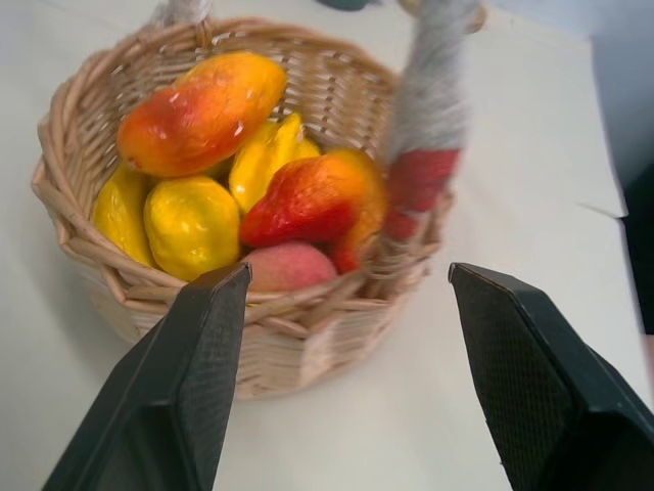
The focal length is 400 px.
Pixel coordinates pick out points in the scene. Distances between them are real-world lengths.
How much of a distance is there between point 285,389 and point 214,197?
0.339 ft

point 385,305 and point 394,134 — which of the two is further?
point 385,305

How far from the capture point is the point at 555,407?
2.37 inches

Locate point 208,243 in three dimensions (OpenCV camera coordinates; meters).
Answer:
(-0.057, 0.000, 0.205)

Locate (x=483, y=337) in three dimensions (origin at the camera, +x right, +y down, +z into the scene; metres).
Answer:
(0.034, 0.020, 0.085)

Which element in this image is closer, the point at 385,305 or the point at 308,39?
the point at 385,305

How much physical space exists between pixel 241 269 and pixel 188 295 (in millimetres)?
23

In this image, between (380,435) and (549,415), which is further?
(380,435)

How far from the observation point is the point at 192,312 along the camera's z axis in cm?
7.1

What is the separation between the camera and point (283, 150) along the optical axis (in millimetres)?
238

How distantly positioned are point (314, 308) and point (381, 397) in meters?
0.11

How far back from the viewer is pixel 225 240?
209 mm

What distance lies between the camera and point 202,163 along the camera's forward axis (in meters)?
0.21

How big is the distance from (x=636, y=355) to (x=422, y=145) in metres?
0.29

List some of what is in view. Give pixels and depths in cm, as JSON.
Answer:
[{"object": "mango-like fruit", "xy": [199, 112], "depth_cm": 20.4}]

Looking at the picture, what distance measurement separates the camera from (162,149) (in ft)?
0.65

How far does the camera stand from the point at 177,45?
0.23 meters

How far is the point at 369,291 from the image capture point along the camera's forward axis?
0.495 feet
